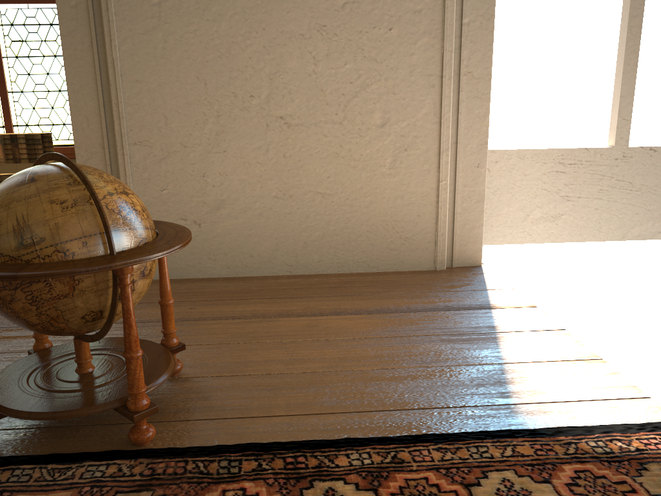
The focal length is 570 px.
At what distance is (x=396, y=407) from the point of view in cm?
322

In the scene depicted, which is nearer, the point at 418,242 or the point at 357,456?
the point at 357,456

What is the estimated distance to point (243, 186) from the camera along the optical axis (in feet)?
18.3

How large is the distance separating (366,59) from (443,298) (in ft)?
7.63

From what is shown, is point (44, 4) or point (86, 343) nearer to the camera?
point (86, 343)

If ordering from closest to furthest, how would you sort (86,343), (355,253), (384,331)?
(86,343) → (384,331) → (355,253)

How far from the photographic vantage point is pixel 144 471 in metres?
2.65

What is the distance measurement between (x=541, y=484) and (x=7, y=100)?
20.5 feet

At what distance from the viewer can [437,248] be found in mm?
5863

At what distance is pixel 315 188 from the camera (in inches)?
222

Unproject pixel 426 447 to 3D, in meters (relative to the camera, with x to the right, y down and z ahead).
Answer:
(0.47, 0.92, 2.81)

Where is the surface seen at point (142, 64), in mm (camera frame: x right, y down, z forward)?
(-1721, -1785, 5236)

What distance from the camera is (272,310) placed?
480cm

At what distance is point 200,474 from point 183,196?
3449mm

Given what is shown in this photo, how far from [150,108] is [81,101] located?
0.66 metres

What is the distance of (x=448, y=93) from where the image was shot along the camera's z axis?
18.0ft

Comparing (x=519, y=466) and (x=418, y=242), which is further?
(x=418, y=242)

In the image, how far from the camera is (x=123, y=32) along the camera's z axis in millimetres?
5157

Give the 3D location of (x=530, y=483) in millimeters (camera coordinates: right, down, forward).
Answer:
(879, 984, 2517)

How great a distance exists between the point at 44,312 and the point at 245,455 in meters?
1.17

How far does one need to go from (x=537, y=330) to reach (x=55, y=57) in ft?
18.1

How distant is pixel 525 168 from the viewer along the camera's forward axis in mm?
6741

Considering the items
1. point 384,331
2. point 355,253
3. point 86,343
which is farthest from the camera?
point 355,253
